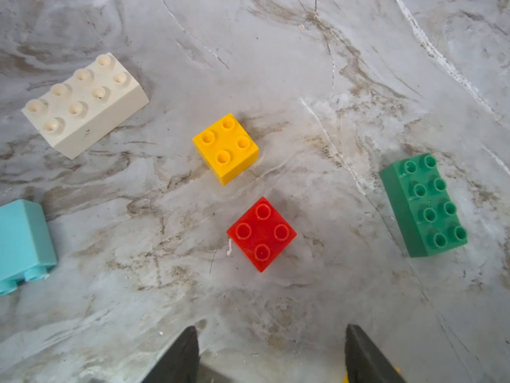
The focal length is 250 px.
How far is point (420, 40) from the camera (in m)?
0.230
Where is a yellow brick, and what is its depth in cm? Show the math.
Pixel: (226, 147)
Edge pixels: (206, 163), (247, 134)
Span in the image = sqrt((247 - 206)^2 + (163 - 134)^2) = 50 px
Physical span: about 3.2 cm
Distance from the camera = focal length * physical span / span in the image = 250 * 3.2 / 50 = 16.0 cm
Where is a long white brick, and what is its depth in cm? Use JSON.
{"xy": [84, 104], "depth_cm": 15.5}
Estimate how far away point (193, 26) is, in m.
0.204
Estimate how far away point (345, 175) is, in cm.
18.8
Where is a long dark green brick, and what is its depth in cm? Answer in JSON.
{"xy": [424, 205], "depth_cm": 16.9}
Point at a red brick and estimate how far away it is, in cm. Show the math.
Pixel: (262, 233)
Edge pixels: (243, 214), (279, 253)
Span in the image = sqrt((279 - 243)^2 + (253 - 214)^2) = 53 px
Physical span: about 3.1 cm
Distance from the camera = focal length * physical span / span in the image = 250 * 3.1 / 53 = 14.6 cm
